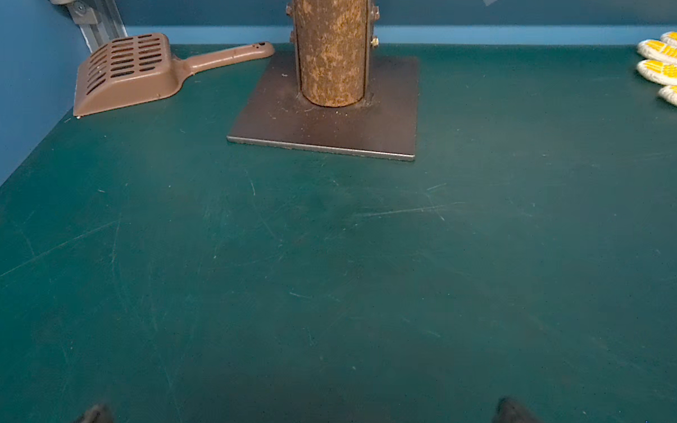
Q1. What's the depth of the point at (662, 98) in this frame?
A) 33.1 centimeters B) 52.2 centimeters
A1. A

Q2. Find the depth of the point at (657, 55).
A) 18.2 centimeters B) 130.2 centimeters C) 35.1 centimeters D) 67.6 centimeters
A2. C

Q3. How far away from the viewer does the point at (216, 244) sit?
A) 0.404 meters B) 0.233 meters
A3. B

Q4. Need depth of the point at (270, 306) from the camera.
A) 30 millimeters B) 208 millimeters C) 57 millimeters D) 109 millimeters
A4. B

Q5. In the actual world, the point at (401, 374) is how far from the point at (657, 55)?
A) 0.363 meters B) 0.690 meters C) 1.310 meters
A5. A

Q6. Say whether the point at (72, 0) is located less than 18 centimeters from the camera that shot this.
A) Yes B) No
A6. B

